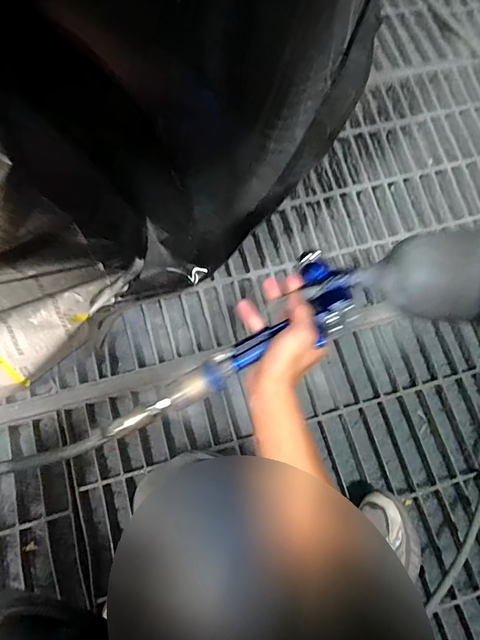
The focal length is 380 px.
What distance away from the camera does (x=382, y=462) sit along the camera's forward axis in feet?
2.321

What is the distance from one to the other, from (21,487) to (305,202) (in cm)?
80.3

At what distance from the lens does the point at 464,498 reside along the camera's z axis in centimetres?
68.2

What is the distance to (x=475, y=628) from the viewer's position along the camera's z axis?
0.622 m

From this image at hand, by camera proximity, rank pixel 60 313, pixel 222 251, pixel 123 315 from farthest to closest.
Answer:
pixel 123 315, pixel 222 251, pixel 60 313

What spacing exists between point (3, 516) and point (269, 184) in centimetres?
71.9

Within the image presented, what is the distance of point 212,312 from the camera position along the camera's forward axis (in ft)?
2.630

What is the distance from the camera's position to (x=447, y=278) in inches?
14.20

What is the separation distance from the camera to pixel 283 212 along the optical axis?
0.859 metres

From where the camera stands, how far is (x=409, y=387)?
760 millimetres

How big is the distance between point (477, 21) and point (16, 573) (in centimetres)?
159.8

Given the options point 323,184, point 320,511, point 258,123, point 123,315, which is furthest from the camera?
point 323,184

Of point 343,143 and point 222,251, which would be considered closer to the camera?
point 222,251

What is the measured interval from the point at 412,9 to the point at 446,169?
1.614ft

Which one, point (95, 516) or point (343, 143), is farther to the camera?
point (343, 143)

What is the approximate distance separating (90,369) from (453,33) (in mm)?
1198

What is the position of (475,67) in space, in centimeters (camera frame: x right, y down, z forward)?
(57.0, -60.4, 96.4)

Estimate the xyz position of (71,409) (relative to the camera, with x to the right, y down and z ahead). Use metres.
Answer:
(-0.323, 0.174, 0.720)

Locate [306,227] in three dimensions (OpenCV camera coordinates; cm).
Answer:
(15.0, -20.2, 86.7)

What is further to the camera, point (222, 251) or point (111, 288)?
point (222, 251)

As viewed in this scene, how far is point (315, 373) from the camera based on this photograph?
0.762 m

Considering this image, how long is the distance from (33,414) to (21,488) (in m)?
0.132

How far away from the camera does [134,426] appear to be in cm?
40.9
